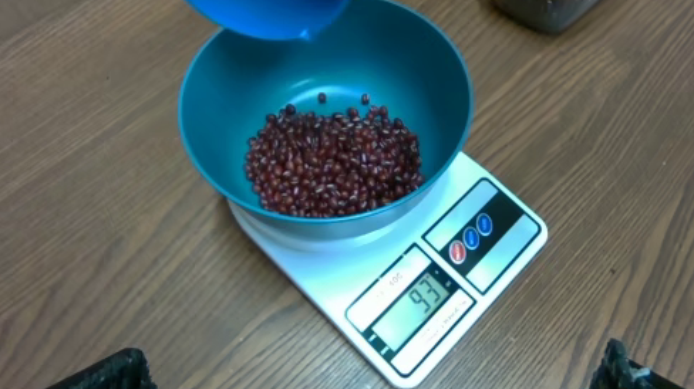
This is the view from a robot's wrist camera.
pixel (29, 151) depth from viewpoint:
15.3 inches.
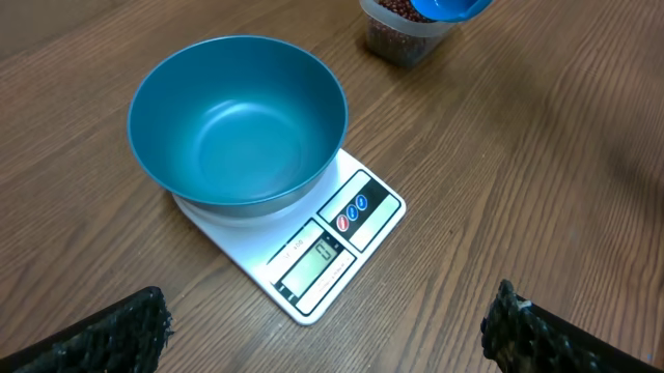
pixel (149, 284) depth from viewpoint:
11.4 inches.
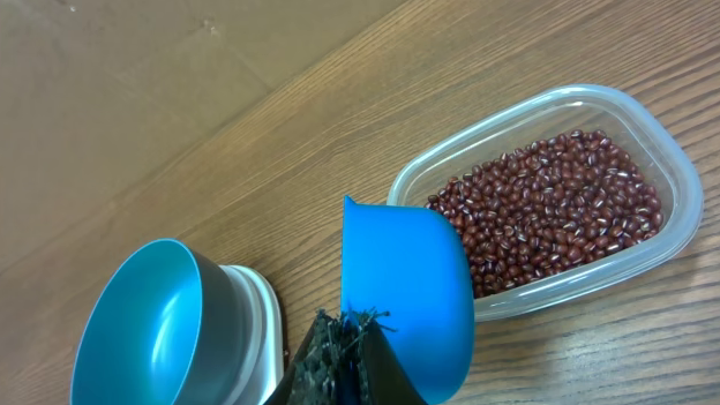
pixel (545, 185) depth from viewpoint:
9.1 inches.
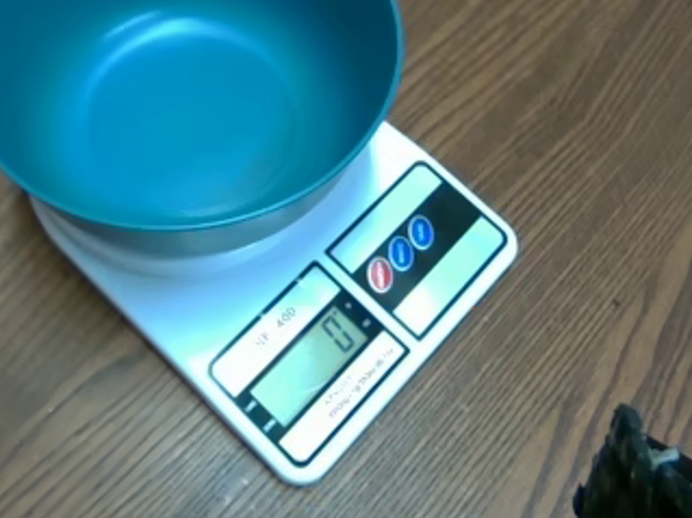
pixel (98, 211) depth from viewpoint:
11.3 inches.
